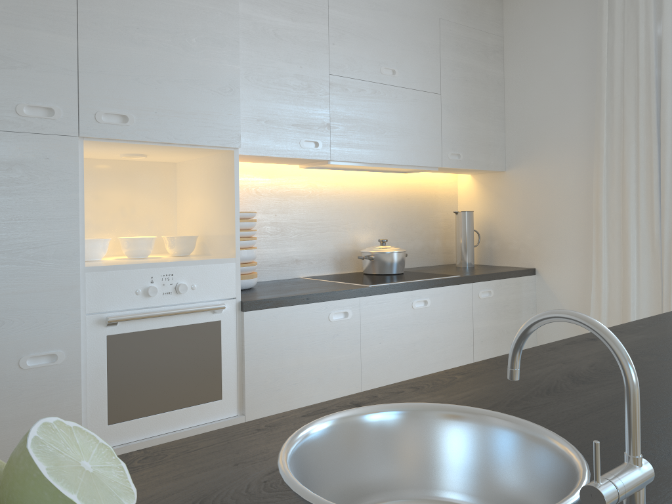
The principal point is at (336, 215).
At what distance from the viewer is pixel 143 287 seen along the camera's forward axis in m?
2.05

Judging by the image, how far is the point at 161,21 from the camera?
2081 millimetres

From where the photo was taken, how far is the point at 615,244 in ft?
10.0

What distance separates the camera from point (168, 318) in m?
2.10

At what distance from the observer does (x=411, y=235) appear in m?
3.69

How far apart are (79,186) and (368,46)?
1.64 meters

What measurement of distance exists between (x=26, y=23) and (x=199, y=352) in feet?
4.11

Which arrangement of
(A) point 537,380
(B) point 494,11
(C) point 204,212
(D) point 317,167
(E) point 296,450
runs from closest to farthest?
(E) point 296,450 → (A) point 537,380 → (C) point 204,212 → (D) point 317,167 → (B) point 494,11

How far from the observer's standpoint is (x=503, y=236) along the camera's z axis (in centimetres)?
369

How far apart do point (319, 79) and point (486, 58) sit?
133 centimetres

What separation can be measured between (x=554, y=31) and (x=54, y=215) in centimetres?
288

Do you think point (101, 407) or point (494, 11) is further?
point (494, 11)

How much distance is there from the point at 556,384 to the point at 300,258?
7.06 ft

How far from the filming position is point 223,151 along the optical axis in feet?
7.60

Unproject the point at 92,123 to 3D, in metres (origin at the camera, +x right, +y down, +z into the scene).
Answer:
(-0.81, -0.30, 1.93)

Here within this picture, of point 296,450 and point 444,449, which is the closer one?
point 296,450

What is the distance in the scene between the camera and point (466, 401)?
100 cm

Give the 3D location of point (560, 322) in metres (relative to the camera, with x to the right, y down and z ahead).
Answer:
(1.31, 0.63, 3.39)

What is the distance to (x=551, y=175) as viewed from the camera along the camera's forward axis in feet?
11.2

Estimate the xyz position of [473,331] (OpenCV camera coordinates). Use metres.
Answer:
(0.74, 0.63, 3.14)

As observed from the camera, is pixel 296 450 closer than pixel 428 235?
Yes

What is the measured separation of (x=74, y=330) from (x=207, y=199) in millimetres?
790

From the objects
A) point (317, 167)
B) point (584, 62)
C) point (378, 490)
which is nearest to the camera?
point (378, 490)
